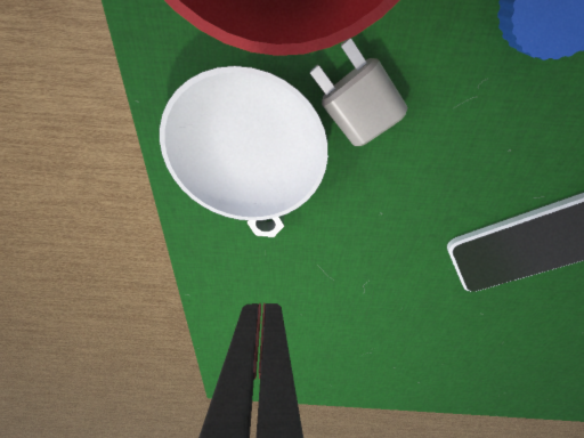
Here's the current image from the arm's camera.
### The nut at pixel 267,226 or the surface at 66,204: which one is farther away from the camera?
The surface at 66,204

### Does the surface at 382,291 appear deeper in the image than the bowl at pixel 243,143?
Yes

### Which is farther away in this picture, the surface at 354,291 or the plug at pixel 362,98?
The surface at 354,291

